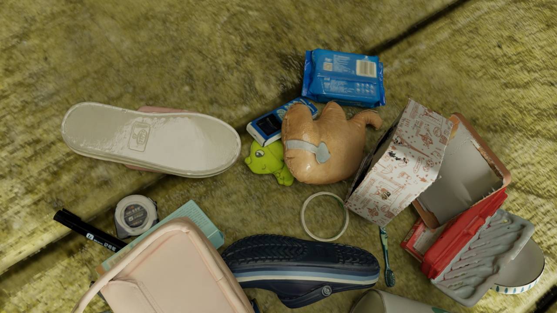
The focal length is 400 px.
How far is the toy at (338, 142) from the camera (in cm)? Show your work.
Edge pixels: (282, 123), (382, 123)
Actual size parallel to the image plane ≈ 17.1 cm
Apparent size = 382 - 282 = 100 px
Distance from the camera = focal length * actual size / apparent size = 400 * 17.1 / 100 = 68.4 cm
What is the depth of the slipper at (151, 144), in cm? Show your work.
Edge pixels: (61, 132), (240, 150)
Actual size parallel to the image plane ≈ 28.8 cm
Apparent size = sqrt((240 - 61)^2 + (150 - 132)^2) = 180 px
Distance from the camera = focal length * actual size / apparent size = 400 * 28.8 / 180 = 64.0 cm
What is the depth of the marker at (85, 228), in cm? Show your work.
Edge pixels: (56, 212), (121, 249)
Actual size parallel to the image plane ≈ 11.5 cm
Apparent size = sqrt((121 - 56)^2 + (249 - 212)^2) = 75 px
Distance from the camera = focal length * actual size / apparent size = 400 * 11.5 / 75 = 61.3 cm
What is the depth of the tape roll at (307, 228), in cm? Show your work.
Edge pixels: (324, 191), (324, 242)
Actual size parallel to the image plane ≈ 8.8 cm
Apparent size = 242 - 191 = 51 px
Distance from the camera = focal length * actual size / apparent size = 400 * 8.8 / 51 = 69.0 cm
